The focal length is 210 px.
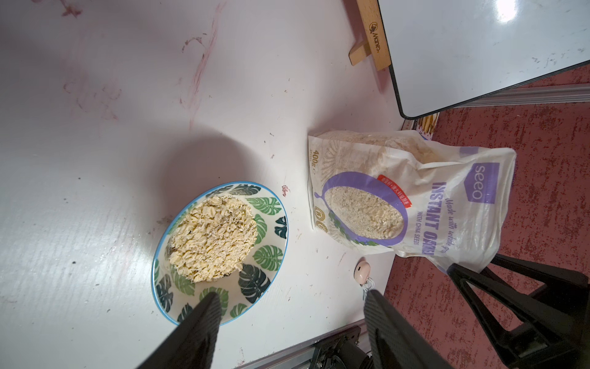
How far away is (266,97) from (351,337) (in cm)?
55.8

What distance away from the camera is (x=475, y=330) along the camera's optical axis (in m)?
0.565

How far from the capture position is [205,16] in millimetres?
178

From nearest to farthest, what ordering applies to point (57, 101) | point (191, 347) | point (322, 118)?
point (191, 347)
point (57, 101)
point (322, 118)

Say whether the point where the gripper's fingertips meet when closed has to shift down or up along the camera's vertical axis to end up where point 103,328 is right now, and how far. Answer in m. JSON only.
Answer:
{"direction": "down", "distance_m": 0.060}

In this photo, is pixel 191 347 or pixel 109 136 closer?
pixel 191 347

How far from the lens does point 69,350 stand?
156mm

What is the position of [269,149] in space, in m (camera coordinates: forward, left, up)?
(0.250, 0.029, 0.038)

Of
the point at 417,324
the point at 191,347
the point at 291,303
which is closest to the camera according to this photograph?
the point at 191,347

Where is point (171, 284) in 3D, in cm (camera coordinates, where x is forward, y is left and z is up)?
(16.3, 9.5, -7.4)

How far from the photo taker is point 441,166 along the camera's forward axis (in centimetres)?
19.5

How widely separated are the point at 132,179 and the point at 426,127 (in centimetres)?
65.8

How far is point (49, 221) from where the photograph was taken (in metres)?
0.137

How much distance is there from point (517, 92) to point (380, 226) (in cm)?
75.2

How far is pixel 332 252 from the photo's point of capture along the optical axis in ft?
1.308

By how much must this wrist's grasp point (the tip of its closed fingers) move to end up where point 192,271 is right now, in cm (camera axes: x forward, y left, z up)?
(9.4, 9.2, -2.5)

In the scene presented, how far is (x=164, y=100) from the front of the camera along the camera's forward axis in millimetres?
169

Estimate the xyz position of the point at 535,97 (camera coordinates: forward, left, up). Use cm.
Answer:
(60.1, -70.5, 23.5)

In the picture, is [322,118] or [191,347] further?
[322,118]

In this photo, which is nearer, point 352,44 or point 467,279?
point 467,279

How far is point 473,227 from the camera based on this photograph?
192 millimetres

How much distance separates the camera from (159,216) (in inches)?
7.17

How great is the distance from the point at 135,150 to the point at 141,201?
3.9 centimetres

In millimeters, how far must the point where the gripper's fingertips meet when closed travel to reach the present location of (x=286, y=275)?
235

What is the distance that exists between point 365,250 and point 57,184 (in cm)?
30.1

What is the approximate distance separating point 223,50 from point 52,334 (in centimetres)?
24.7

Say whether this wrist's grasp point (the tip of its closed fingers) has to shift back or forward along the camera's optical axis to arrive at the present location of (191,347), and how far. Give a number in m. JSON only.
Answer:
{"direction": "back", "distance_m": 0.026}
